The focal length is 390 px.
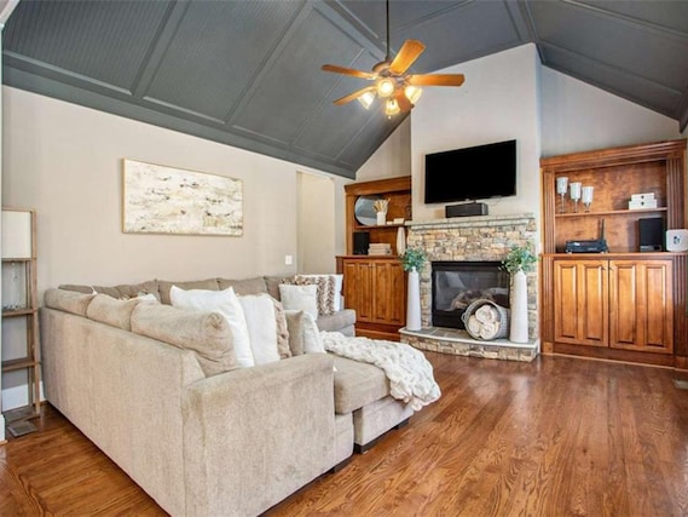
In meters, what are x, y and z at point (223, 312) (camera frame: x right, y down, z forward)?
(-0.63, 0.28, 2.02)

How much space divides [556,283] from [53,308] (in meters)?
5.08

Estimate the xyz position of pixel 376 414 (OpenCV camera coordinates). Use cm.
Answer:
(20, 98, 246)

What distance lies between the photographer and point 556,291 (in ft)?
15.5

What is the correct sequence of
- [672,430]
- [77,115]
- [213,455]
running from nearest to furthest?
1. [213,455]
2. [672,430]
3. [77,115]

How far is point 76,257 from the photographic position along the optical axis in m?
3.47

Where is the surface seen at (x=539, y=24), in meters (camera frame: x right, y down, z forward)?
(2.14, -2.56, 4.37)

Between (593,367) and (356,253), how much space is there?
3.65 metres

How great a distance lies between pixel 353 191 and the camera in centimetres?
668

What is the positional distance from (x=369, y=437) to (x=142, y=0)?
12.4 ft

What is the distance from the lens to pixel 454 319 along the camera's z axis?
5356 millimetres

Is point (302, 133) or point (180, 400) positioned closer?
point (180, 400)

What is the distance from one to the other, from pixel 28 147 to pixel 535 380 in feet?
16.3

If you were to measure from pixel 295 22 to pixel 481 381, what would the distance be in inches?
160

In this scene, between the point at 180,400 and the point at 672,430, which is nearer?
the point at 180,400

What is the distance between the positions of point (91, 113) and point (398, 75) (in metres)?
2.82

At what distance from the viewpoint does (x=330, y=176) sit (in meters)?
6.58

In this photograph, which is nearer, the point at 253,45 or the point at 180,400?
the point at 180,400

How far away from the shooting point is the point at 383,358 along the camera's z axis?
8.57ft

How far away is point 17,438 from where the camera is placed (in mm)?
2573

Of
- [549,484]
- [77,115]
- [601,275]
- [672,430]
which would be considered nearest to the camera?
[549,484]

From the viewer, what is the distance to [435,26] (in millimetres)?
4475

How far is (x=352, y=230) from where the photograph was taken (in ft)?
22.1
